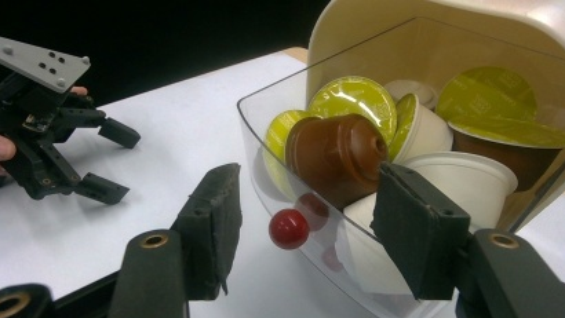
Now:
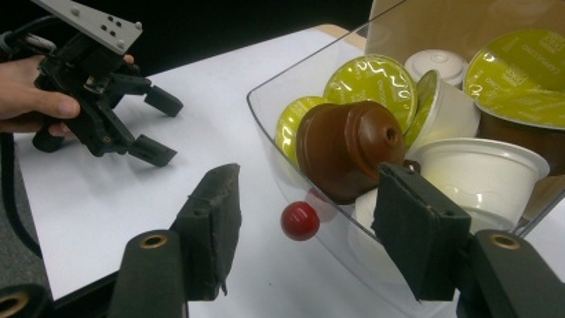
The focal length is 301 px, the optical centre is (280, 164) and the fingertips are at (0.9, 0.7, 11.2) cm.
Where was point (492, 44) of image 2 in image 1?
[459, 76]
